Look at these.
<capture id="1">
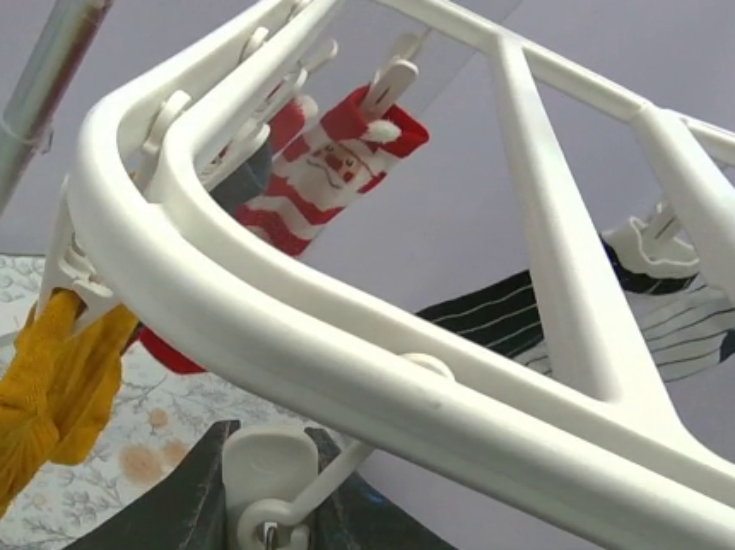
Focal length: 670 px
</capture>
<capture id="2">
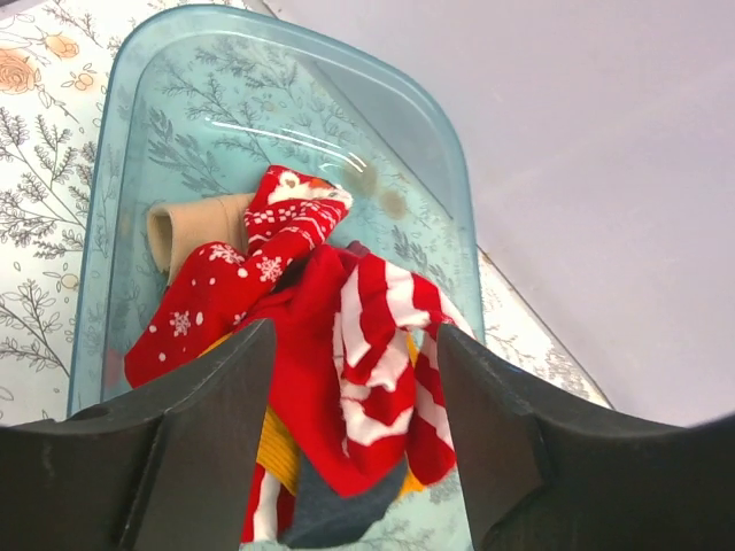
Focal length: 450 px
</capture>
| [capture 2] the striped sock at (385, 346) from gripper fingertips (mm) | 71 |
